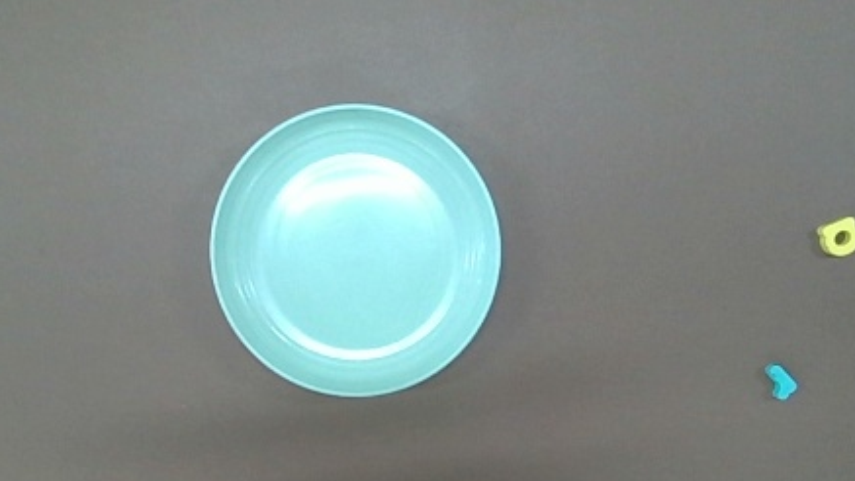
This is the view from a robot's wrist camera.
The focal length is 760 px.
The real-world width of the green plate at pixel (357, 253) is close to 195 millimetres.
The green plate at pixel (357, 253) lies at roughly 533 millimetres from the camera.
